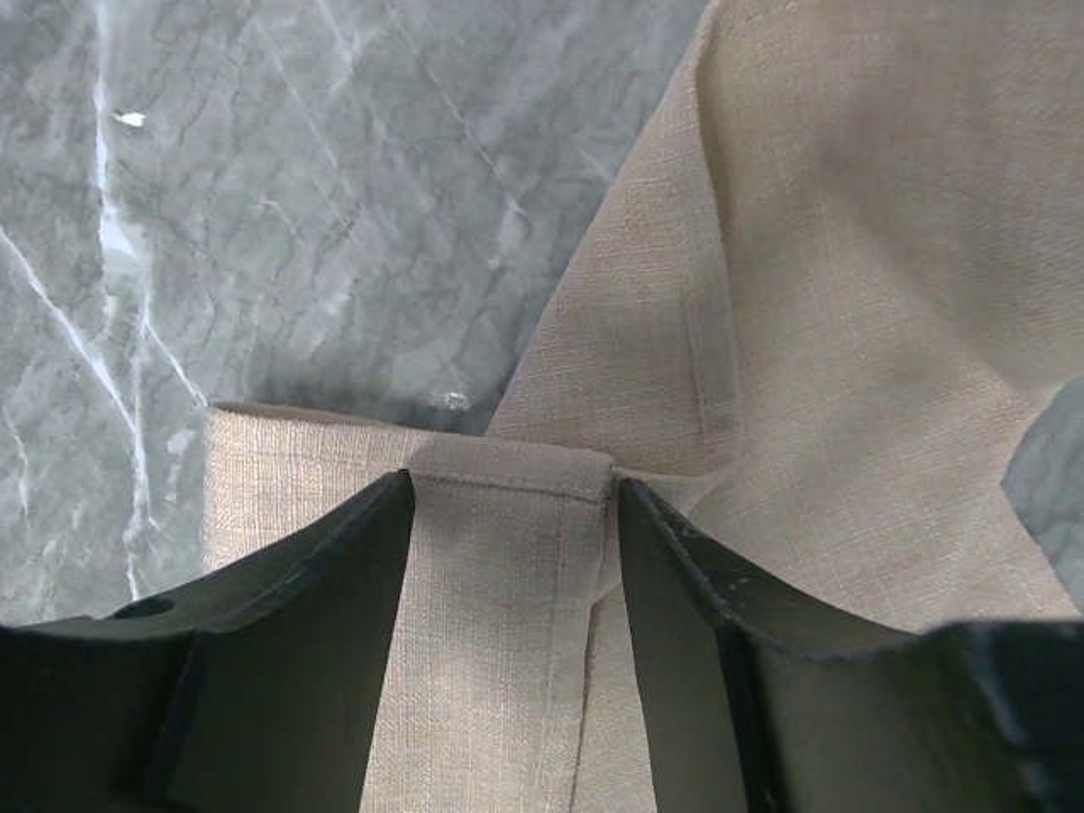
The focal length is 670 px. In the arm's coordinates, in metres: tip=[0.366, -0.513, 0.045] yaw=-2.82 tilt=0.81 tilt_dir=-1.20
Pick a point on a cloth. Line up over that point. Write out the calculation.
Cloth: at (810, 329)
Going straight down, the gripper lands at: (514, 488)
Error right in the image ≈ 0.069 m
Error up in the image ≈ 0.037 m
Image right, in the arm's axes = (cos(yaw), sin(yaw)) = (cos(-2.82), sin(-2.82)) = (-0.949, -0.316)
Image up, in the arm's axes = (-sin(yaw), cos(yaw)) = (0.316, -0.949)
Move = error right × image right + error up × image up = 0.069 × (-0.949, -0.316) + 0.037 × (0.316, -0.949) = (-0.054, -0.057) m
Target = tip + move = (0.366, -0.513) + (-0.054, -0.057) = (0.312, -0.570) m
Distance to move = √((-0.054)² + (-0.057)²) = 0.079 m
Lined up before moving (within 0.02 m)? 0.079 ≥ 0.02, so no
